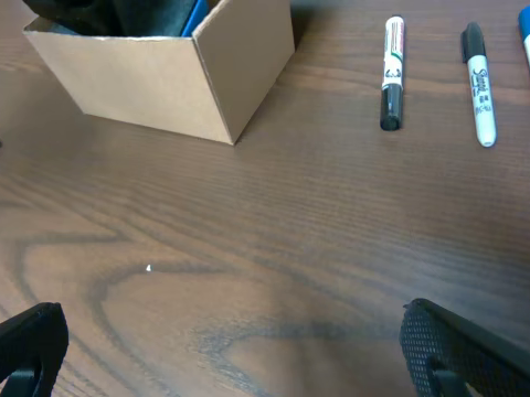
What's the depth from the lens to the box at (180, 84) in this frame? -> 259 mm, roughly.
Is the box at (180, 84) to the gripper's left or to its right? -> Left for the box at (180, 84).
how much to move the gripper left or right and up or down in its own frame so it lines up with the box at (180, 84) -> It's 37 mm left and 38 mm up in the gripper's frame.
